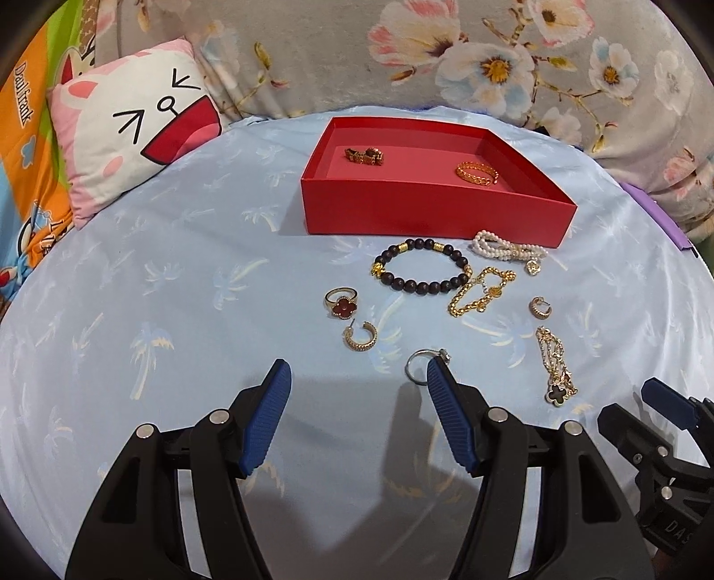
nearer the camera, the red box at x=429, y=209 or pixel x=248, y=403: Pixel x=248, y=403
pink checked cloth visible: No
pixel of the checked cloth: Not in the image
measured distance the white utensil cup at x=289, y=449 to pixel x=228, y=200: No white utensil cup in view
